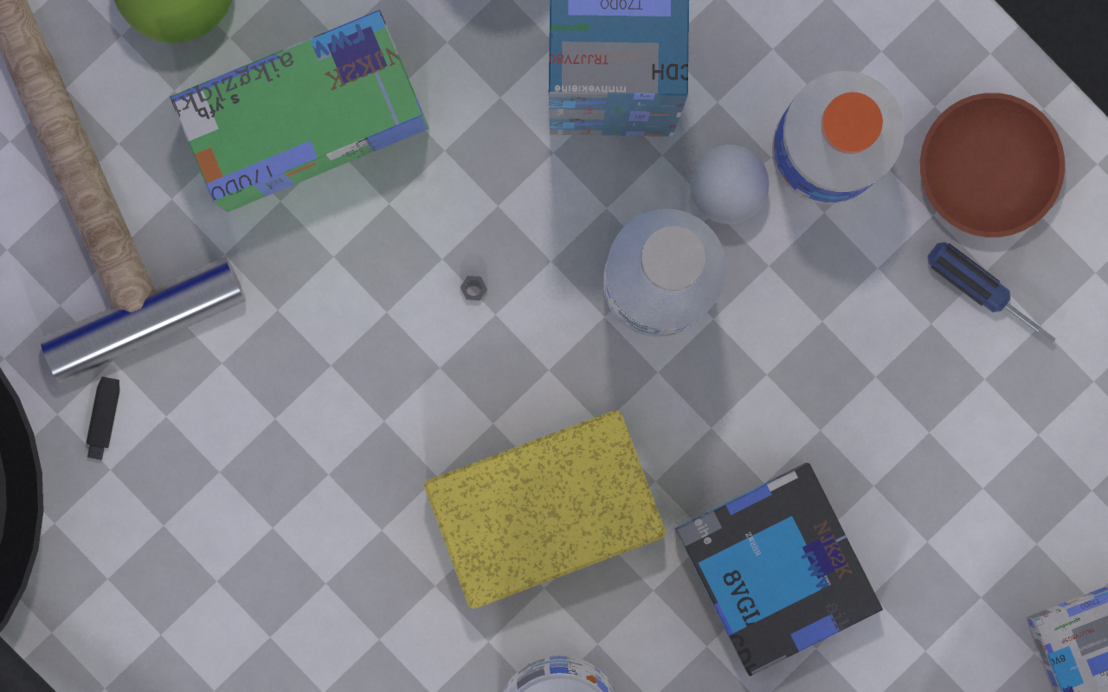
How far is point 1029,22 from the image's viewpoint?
2604 mm

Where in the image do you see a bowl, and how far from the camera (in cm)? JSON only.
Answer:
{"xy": [992, 164], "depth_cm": 169.0}

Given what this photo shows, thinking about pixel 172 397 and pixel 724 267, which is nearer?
pixel 724 267

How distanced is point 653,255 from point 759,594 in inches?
10.69

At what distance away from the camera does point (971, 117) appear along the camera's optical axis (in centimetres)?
168.8

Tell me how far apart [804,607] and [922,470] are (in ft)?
0.34

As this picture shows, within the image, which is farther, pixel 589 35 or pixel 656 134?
pixel 656 134

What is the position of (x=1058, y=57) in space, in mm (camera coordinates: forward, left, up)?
(2603, -424, 243)

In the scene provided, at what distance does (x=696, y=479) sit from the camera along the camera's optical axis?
1689mm

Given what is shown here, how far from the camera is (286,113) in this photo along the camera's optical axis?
162.4 cm

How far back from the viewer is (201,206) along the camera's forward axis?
1.69 m

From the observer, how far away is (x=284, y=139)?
162.4cm

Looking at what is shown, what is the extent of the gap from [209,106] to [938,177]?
15.61 inches

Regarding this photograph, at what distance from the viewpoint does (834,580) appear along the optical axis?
1659 millimetres

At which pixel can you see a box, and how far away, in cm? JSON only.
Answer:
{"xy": [299, 112], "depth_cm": 162.4}

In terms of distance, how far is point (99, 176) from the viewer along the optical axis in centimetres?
167.5

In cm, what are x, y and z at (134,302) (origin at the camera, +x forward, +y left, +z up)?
(166.7, 22.6, 2.4)

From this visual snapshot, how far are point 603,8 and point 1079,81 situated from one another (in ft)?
3.90
